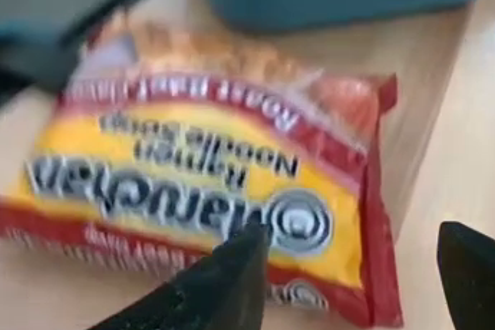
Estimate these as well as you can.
Operator: how far the packet @ (190, 174) from gripper fingers
Robot: About 0.064 m
